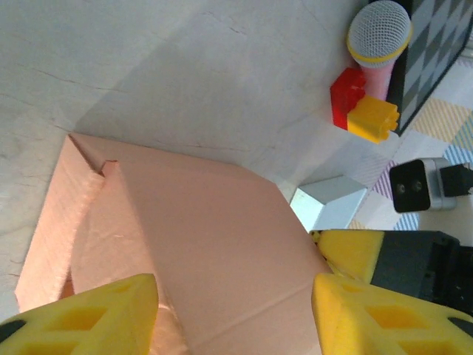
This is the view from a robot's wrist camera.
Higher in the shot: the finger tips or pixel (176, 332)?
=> the finger tips
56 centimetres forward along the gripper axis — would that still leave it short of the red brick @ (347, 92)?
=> no
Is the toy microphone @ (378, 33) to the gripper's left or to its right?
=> right
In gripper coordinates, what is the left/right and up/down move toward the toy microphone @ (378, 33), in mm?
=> 123 millimetres right and 76 millimetres up
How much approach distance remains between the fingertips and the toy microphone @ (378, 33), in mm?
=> ~202 millimetres
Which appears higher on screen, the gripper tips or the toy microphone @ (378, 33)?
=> the toy microphone @ (378, 33)
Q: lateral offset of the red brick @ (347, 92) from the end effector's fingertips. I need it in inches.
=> 4.6 inches right
